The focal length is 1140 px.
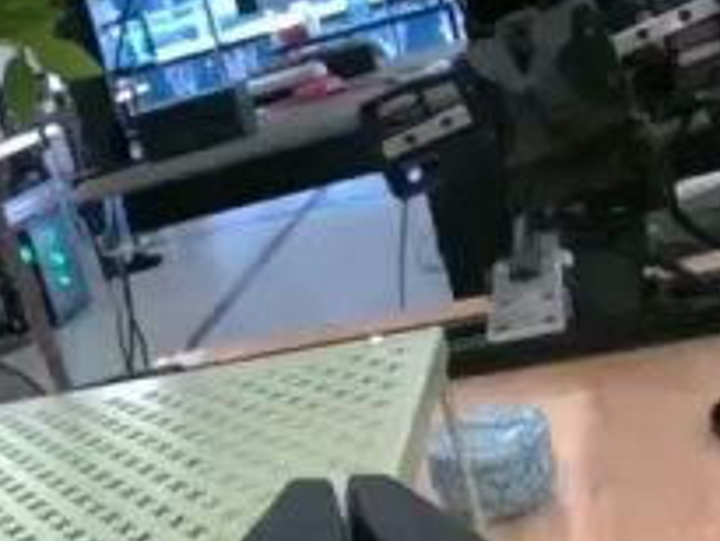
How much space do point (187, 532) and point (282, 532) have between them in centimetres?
21.8

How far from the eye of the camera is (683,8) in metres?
0.564

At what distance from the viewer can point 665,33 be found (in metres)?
0.569

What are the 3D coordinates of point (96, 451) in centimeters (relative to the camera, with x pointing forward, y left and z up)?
(37.9, 9.1, -6.2)

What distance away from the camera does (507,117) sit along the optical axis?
56.8 centimetres

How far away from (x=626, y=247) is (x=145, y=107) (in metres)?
0.623

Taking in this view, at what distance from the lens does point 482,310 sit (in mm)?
841

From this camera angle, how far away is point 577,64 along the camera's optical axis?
55.6 cm

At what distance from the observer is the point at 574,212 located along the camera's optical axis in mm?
750

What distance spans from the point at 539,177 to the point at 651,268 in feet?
0.341

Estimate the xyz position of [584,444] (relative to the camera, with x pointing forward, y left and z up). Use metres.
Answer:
(0.617, -0.117, -0.093)

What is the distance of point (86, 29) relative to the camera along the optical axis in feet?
3.791

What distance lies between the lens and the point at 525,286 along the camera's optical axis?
84.2cm

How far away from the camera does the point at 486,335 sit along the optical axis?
769 millimetres

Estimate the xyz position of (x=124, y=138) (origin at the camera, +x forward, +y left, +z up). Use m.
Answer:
(1.195, 0.252, 0.140)
